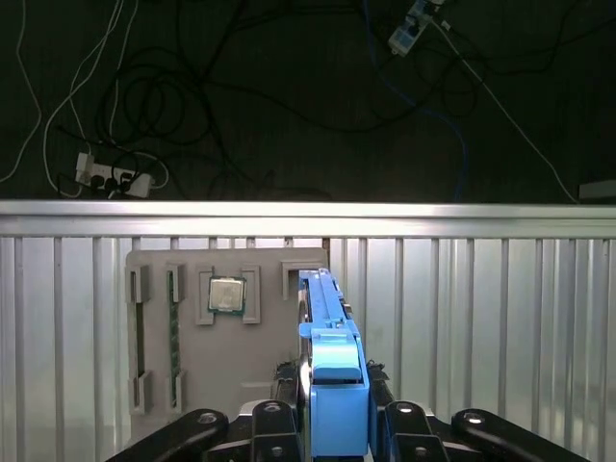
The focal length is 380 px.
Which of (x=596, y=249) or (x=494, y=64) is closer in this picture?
(x=596, y=249)

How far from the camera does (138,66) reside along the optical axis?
1.166 metres

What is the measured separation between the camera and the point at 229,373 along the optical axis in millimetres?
394

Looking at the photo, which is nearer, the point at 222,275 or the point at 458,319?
the point at 222,275

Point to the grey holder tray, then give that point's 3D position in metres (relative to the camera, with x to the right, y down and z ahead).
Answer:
(222,365), at (-0.088, 0.134, 0.393)

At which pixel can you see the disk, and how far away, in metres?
(325, 318), 0.169 metres

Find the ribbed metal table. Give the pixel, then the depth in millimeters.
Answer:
(481,318), 416 millimeters

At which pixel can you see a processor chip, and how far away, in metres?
(228, 294), 0.379 metres

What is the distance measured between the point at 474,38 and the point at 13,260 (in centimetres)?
136.6

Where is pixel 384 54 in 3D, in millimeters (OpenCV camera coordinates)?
(244, -575, 1202)

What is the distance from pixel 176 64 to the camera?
3.833 ft

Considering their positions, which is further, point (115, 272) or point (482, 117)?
point (482, 117)

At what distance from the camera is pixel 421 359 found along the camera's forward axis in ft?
1.355

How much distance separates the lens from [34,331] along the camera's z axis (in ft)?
1.269

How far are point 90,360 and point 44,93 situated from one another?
3.697 feet

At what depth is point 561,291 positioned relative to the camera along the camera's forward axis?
42.1 cm

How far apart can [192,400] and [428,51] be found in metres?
1.233

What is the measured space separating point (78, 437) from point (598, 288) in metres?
0.587

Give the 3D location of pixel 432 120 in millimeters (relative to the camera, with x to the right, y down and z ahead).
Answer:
(404, -371, 1227)

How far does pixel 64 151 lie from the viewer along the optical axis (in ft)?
3.849

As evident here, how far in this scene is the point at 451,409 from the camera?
0.416 m
